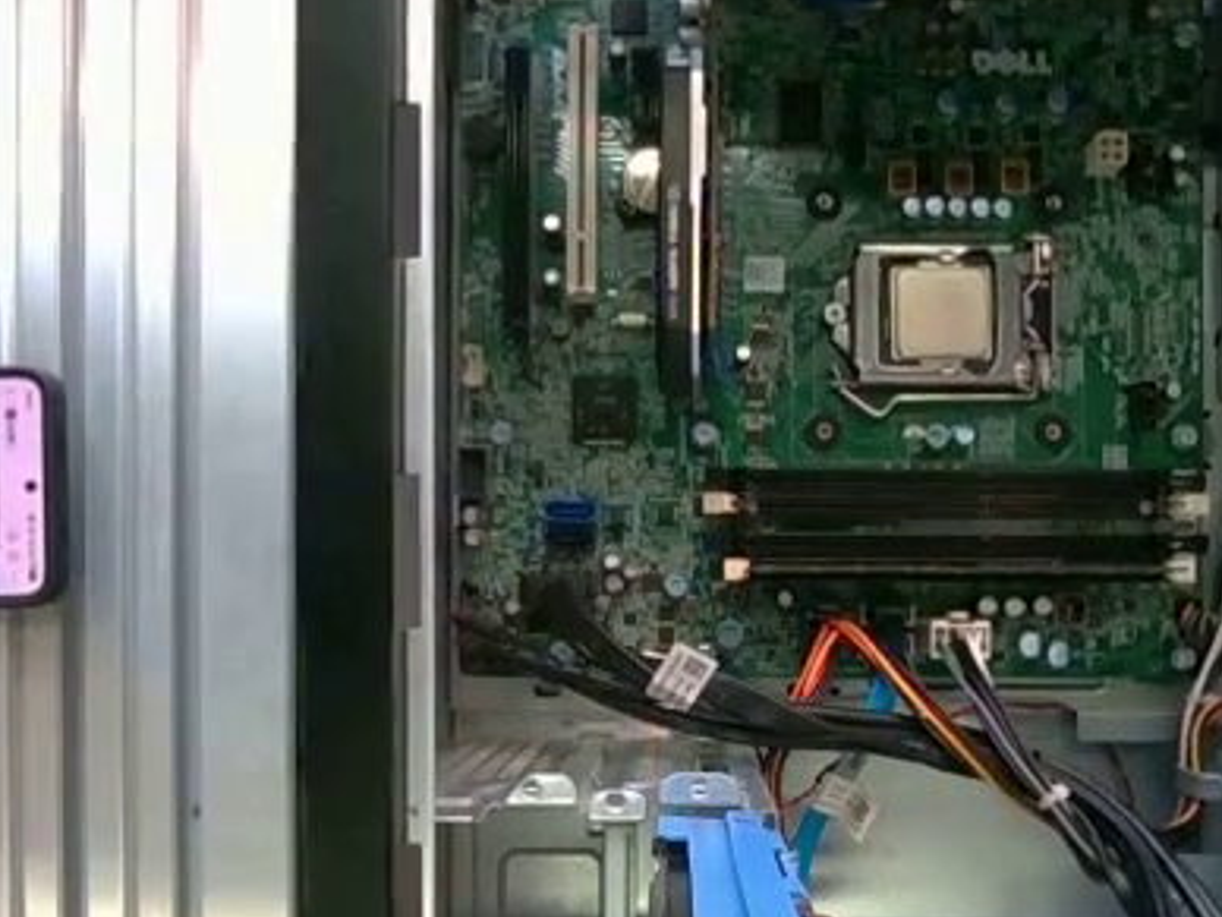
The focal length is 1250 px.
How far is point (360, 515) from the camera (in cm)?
25.0
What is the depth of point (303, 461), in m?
0.250
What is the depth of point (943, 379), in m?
0.401
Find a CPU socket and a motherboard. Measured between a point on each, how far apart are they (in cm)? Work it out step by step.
CPU socket: pixel (936, 310), depth ≈ 40.1 cm
Motherboard: pixel (833, 231), depth ≈ 40.5 cm
Difference in the image plane ≈ 4.2 cm
Depth difference = 40.5 − 40.1 = 0.4 cm
Total distance = √(difference in the image plane² + depth difference²) = √(4.2² + 0.4²) = 4.2 cm
